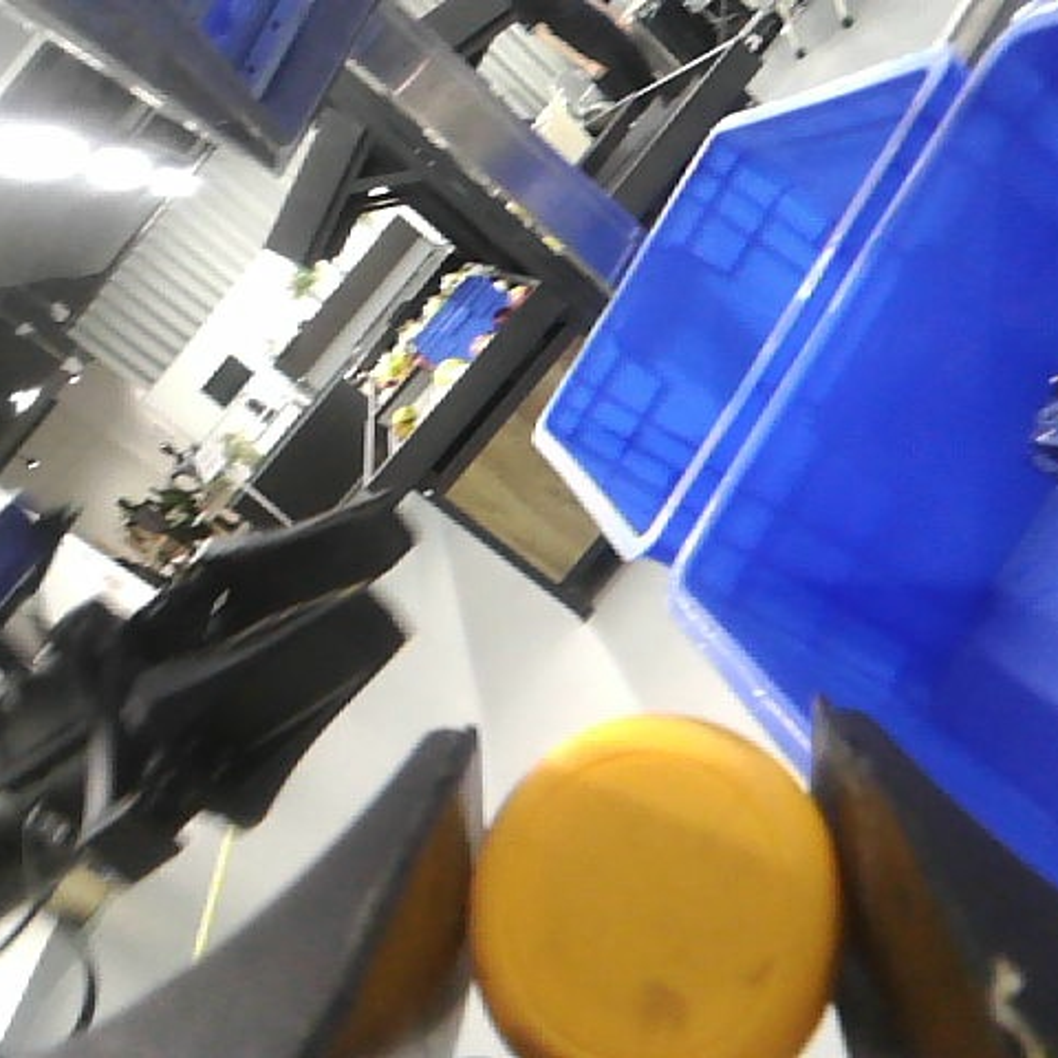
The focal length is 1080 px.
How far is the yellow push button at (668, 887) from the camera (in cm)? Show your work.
True size ≈ 3.2 cm
Endpoints: (474, 887), (836, 887)
Apparent size = 836 - 474 = 362 px
Depth = focal length · true size / apparent size = 1080 · 3.2 / 362 = 9.5 cm
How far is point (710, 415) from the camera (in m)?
1.013
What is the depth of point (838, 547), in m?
0.554
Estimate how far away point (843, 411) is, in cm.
53.8
